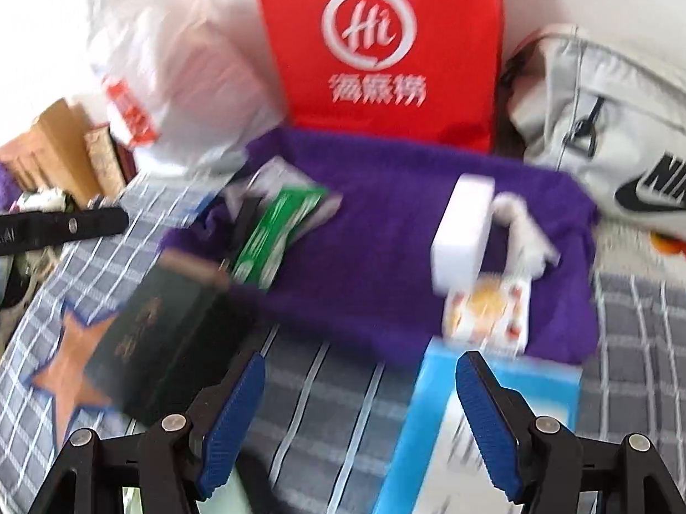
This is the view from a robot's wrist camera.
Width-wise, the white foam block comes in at 3 cm.
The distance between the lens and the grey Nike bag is 21 cm.
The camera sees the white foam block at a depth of 22 cm.
